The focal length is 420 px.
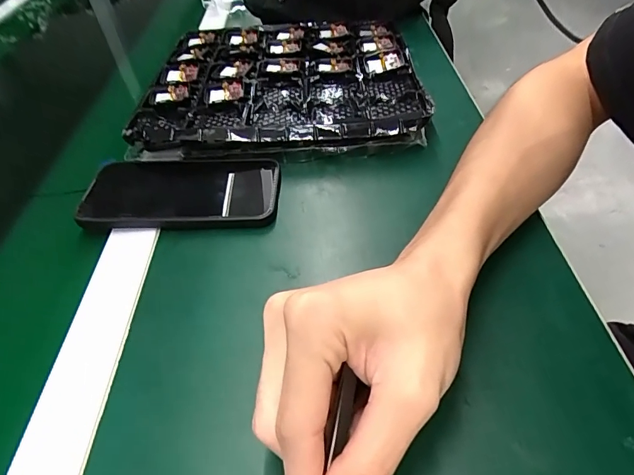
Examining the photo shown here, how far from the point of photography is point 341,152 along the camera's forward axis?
1.264 feet

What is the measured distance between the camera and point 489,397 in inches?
9.22

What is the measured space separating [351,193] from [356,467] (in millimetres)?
236

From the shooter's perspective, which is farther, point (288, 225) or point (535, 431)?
point (288, 225)

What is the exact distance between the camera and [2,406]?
531 millimetres

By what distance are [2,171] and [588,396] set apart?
4.283ft

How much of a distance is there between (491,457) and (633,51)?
0.300 meters

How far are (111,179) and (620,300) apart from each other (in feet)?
4.134

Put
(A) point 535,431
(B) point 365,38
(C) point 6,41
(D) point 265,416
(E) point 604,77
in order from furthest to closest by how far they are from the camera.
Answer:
(C) point 6,41
(B) point 365,38
(E) point 604,77
(A) point 535,431
(D) point 265,416

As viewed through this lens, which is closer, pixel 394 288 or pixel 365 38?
pixel 394 288

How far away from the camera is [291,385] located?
17.3 centimetres

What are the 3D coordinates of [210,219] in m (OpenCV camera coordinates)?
(-0.083, -0.014, 0.332)

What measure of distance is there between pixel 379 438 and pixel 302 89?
0.364m

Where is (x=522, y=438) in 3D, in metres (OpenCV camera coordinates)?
(0.106, 0.103, 0.218)

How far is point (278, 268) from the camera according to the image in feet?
1.007

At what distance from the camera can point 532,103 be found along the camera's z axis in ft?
1.042

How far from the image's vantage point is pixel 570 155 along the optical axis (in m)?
0.316

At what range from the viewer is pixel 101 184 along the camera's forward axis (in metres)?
0.368

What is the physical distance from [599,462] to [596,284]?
114.4cm

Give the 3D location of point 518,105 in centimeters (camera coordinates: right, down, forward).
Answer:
(15.3, -10.0, 32.3)

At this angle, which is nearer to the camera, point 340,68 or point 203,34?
point 340,68

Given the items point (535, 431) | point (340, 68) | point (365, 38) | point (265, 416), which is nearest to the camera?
point (265, 416)

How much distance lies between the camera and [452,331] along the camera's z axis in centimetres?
19.9
